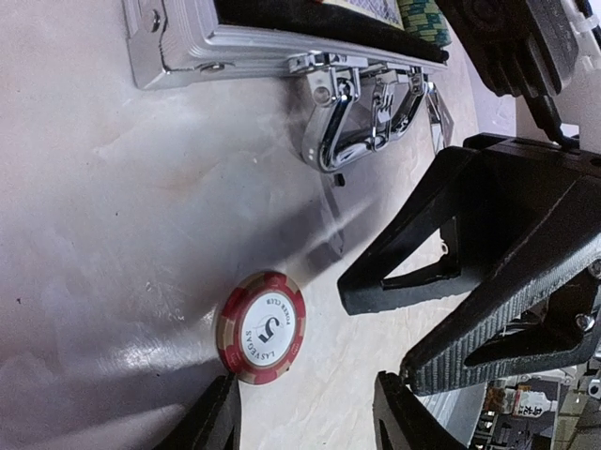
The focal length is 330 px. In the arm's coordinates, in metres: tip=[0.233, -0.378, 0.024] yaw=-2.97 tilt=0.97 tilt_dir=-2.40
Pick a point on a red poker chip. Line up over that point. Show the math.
Red poker chip: pixel (264, 314)
Going straight down, the gripper lands at: (264, 374)
Error right in the picture ≈ 0.001 m
Error up in the picture ≈ 0.022 m
Picture right, in the arm's axes = (cos(yaw), sin(yaw)) = (cos(-2.97), sin(-2.97)) = (-0.985, -0.171)
Picture up, in the arm's axes = (-sin(yaw), cos(yaw)) = (0.171, -0.985)
Move = error right × picture right + error up × picture up = 0.001 × (-0.985, -0.171) + 0.022 × (0.171, -0.985) = (0.003, -0.022) m
Goal = tip + move = (0.233, -0.378) + (0.003, -0.022) = (0.236, -0.400) m
Distance to move = √(0.003² + (-0.022)²) = 0.022 m
Lined up before moving (within 0.02 m)? 0.022 ≥ 0.02, so no
